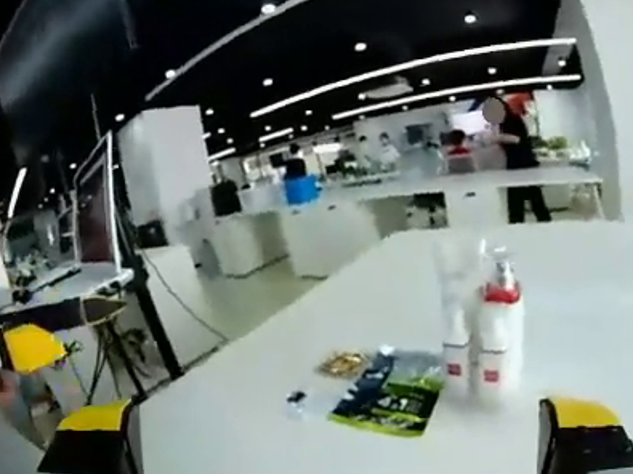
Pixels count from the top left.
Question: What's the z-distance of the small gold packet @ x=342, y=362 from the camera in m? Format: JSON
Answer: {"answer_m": 0.46}

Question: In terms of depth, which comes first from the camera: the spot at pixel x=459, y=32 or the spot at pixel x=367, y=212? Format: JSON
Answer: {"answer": "spot at pixel x=367, y=212"}

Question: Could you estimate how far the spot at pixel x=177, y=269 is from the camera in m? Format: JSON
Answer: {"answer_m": 1.99}

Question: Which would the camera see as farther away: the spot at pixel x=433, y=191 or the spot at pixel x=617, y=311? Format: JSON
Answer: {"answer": "spot at pixel x=433, y=191"}

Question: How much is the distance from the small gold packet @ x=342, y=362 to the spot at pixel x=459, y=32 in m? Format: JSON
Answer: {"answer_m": 4.72}

